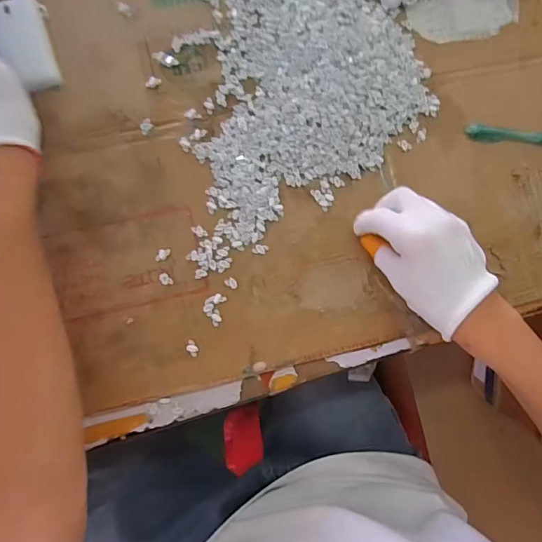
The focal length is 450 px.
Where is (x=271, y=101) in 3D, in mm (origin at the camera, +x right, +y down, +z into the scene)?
(2, -154, 407)

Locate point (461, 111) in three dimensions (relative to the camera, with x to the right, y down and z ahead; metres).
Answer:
(0.185, -0.154, 0.413)

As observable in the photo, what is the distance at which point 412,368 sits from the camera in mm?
769

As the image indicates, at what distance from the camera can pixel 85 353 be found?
16.02 inches

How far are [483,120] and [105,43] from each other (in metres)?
0.36

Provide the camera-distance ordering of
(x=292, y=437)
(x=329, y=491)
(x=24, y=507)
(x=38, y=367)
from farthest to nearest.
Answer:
(x=292, y=437), (x=329, y=491), (x=38, y=367), (x=24, y=507)

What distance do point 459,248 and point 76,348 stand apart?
1.079ft

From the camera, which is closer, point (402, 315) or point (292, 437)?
point (402, 315)

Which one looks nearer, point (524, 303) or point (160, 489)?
point (524, 303)

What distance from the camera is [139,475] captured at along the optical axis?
1.683 ft

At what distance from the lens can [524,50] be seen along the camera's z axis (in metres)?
0.42

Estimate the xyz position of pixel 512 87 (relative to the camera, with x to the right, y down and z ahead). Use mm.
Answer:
(239, -181, 415)

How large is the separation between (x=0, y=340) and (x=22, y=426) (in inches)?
2.26

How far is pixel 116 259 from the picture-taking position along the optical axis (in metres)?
0.41

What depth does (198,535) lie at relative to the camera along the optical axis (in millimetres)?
485

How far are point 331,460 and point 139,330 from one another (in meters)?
0.28

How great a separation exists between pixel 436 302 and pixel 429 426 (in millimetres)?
520

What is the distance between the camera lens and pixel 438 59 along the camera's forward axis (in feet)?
1.36

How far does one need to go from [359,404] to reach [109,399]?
299 mm

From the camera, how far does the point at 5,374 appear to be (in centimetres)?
30.6

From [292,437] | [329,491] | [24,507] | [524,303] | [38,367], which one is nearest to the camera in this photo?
[24,507]

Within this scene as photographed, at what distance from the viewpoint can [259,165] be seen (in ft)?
1.33

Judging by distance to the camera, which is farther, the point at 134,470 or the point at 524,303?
the point at 134,470
